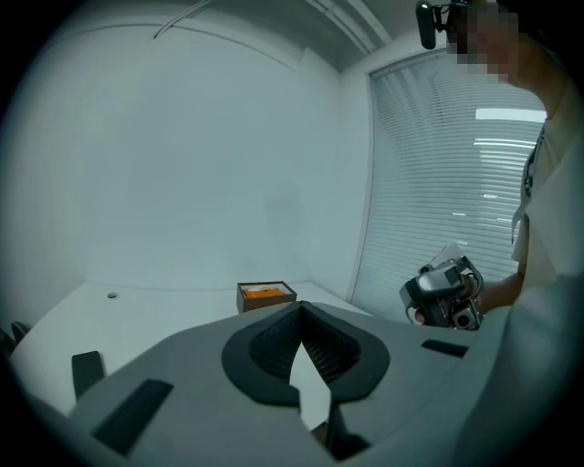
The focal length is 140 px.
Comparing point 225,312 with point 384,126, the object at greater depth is point 384,126.
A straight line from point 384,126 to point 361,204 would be 54 centimetres long.
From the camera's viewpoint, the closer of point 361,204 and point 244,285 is point 244,285.
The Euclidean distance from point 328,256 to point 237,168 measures 75 centimetres.
